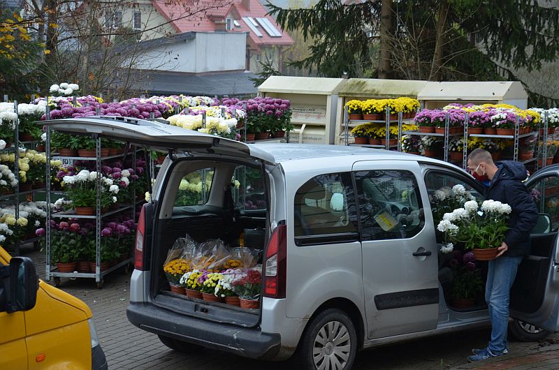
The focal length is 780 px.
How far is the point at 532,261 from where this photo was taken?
6.98 m

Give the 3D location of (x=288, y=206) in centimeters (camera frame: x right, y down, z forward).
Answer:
(7, 16, 584)

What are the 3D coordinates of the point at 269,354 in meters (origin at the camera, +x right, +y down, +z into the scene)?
(-0.07, 1.25, 5.74)

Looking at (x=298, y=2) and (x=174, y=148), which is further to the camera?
(x=298, y=2)

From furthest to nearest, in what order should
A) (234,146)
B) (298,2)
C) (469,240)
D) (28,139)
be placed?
(298,2) → (28,139) → (469,240) → (234,146)

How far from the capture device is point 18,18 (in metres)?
17.7

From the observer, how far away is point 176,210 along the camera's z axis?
7.02 meters

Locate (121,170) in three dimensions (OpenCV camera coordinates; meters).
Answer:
(-2.01, -0.18, 9.95)

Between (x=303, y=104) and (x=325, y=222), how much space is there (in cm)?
1242

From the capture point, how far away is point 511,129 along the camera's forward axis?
11.5m

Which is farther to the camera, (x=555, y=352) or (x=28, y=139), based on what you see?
(x=28, y=139)

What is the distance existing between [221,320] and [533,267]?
2869mm

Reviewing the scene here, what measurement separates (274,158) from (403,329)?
189 centimetres

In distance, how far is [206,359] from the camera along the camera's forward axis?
23.3ft

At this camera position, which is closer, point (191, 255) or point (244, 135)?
point (191, 255)

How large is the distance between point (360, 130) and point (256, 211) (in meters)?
7.44

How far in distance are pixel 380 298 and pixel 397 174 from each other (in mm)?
1087

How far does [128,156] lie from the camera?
10.5m

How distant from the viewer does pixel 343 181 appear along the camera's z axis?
20.6 feet

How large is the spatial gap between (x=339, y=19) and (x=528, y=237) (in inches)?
749

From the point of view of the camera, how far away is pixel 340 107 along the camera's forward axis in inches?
704

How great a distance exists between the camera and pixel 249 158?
611 cm

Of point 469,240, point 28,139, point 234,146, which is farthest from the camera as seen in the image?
point 28,139
